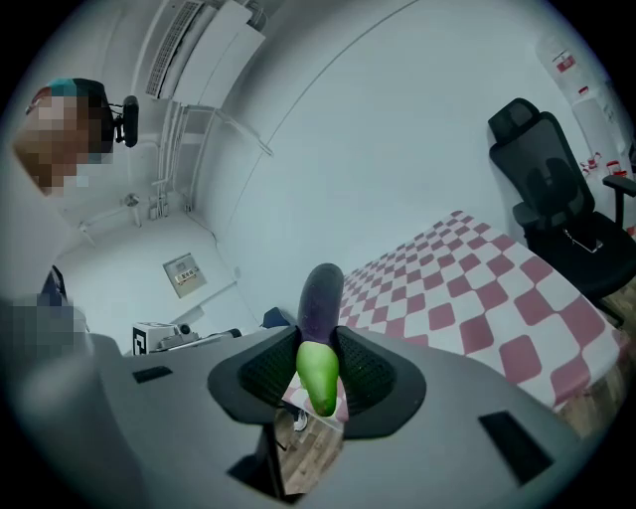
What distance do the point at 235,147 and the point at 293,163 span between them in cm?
83.9

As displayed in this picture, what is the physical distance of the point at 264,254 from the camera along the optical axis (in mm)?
1702

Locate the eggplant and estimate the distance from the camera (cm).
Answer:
[321, 296], 11.6 cm

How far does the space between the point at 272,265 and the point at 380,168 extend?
56.64 inches

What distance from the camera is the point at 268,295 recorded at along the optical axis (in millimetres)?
2003

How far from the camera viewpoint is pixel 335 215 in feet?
3.681

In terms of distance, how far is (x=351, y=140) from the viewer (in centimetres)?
85.7

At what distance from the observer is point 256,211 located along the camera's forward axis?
1503 millimetres

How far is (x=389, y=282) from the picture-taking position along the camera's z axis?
65.9cm

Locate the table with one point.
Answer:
(477, 288)

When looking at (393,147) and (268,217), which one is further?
(268,217)

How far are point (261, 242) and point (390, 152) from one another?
147.7 cm

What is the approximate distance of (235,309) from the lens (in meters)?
1.986

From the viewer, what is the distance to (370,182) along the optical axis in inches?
36.05

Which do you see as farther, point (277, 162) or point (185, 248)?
point (185, 248)

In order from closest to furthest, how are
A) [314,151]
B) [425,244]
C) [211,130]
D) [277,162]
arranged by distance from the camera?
[425,244] < [314,151] < [277,162] < [211,130]

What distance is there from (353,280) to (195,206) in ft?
9.070

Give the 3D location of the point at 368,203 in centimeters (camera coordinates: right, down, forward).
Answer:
(34.9, -34.2, 97.4)

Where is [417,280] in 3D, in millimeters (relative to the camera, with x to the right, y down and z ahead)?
(387, 108, 510)
